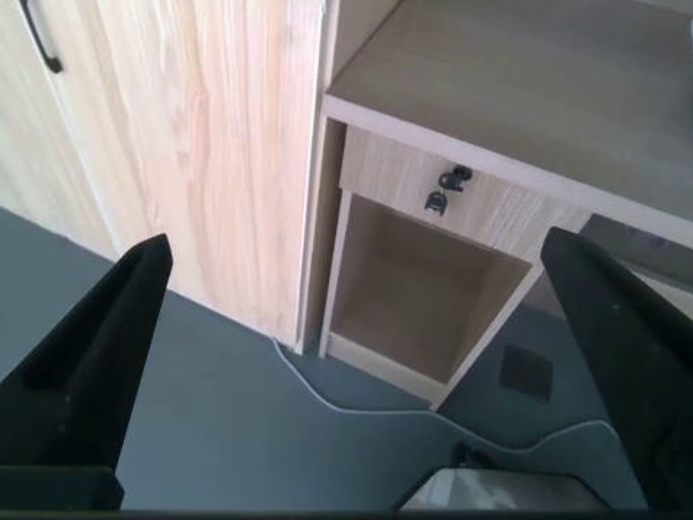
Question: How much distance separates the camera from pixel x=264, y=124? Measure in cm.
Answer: 60.8 centimeters.

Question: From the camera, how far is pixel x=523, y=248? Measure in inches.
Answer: 24.0 inches.

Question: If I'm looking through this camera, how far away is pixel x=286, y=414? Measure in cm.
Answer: 103.4 centimeters.

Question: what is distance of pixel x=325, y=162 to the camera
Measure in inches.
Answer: 25.1 inches.

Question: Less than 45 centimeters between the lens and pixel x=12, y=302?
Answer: No.

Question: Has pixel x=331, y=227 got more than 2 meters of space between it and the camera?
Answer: No.

